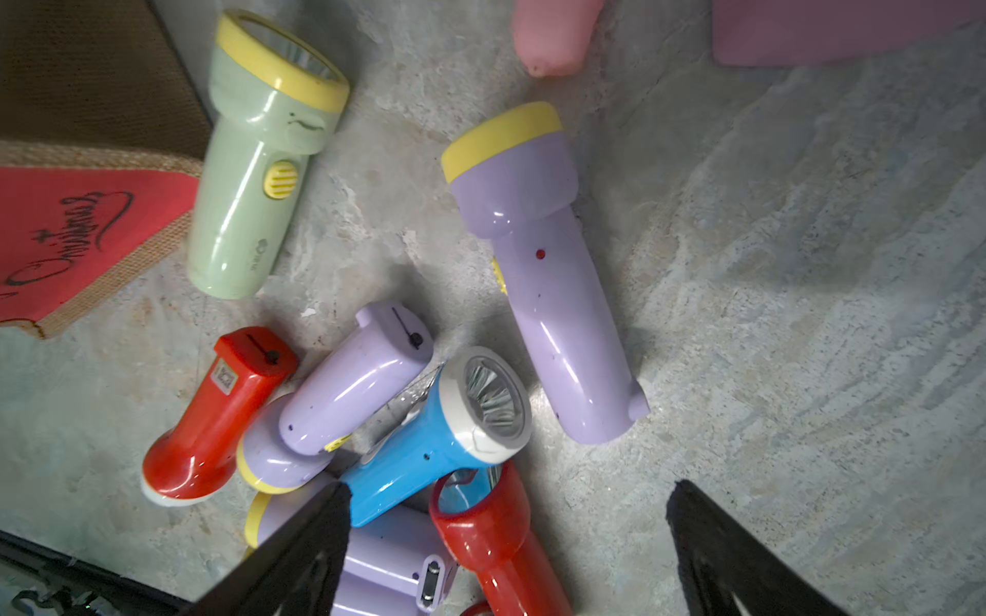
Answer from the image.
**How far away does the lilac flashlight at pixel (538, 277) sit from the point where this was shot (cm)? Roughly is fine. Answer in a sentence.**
The lilac flashlight at pixel (538, 277) sits about 13 cm away.

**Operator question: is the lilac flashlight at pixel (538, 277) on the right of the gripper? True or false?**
True

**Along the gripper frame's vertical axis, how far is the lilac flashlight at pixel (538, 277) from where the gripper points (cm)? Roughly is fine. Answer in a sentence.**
Nudge it 4 cm up.

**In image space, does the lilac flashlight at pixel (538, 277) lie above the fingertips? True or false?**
True.

